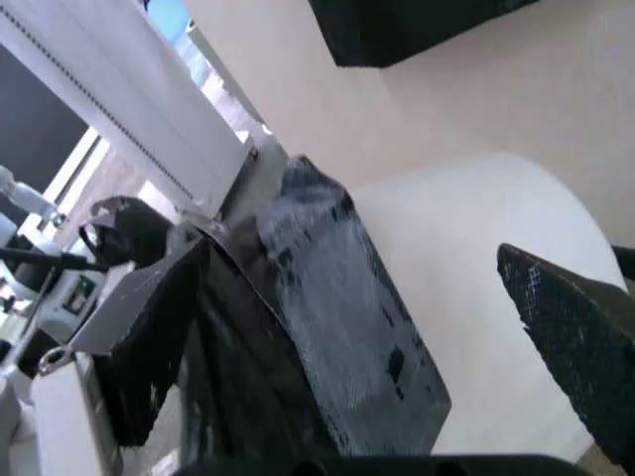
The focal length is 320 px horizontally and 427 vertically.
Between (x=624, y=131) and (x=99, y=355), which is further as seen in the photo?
(x=624, y=131)

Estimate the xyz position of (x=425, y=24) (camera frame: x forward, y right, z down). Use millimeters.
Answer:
(337, 119, -171)

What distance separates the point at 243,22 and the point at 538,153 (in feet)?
1.704

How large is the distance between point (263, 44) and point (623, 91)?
0.533m

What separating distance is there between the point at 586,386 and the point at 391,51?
0.352m

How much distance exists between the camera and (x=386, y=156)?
2.105 feet

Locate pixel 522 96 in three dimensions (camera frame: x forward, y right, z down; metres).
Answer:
(0.397, 0.262, -0.134)

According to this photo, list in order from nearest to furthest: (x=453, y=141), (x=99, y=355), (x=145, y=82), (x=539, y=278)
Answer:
(x=99, y=355) < (x=539, y=278) < (x=453, y=141) < (x=145, y=82)

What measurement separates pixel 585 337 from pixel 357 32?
37.4 cm

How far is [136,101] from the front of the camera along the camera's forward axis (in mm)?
1148

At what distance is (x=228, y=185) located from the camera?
138.5cm

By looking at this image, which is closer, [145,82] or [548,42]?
[548,42]

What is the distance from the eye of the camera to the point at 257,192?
1.351 meters

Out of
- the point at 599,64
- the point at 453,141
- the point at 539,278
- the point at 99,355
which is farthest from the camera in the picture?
the point at 453,141

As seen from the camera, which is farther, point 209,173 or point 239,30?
point 209,173

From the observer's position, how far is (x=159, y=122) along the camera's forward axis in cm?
120.2

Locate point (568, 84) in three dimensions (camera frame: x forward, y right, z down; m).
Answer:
(0.356, 0.288, -0.131)

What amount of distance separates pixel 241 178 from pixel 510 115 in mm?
1235

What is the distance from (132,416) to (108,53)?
4.252 feet

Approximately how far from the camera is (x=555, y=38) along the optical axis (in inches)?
13.08

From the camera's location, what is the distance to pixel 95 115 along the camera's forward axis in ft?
3.541

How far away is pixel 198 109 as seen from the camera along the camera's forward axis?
1293 millimetres

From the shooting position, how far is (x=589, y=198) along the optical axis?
443mm
